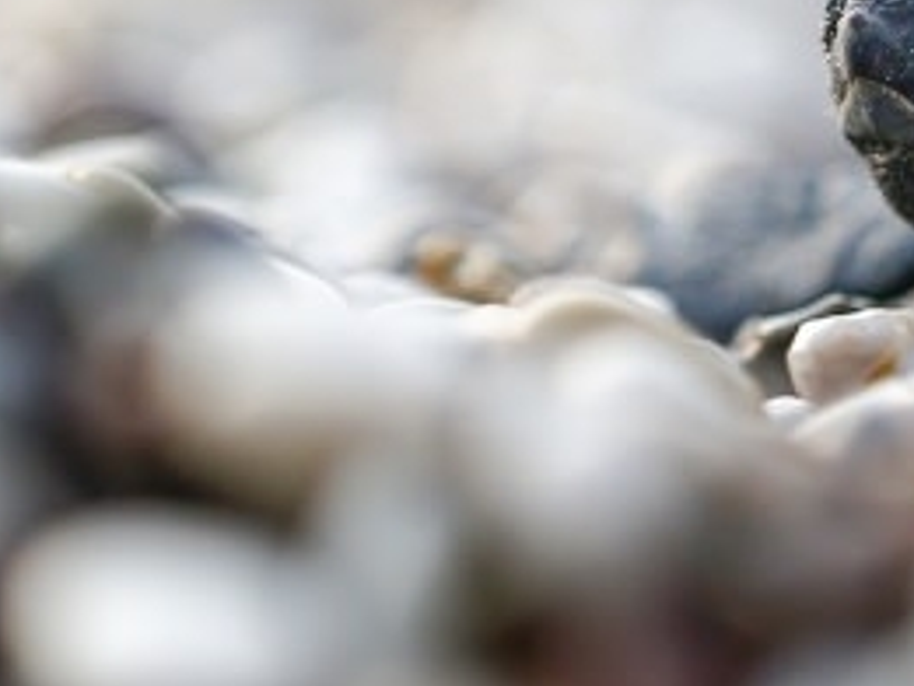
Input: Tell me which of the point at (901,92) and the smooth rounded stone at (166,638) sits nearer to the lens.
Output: The smooth rounded stone at (166,638), I think.
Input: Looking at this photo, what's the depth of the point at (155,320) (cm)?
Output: It's about 21.8 cm away.
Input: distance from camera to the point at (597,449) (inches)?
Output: 8.2 in from the camera.
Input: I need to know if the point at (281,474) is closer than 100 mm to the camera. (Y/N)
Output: N
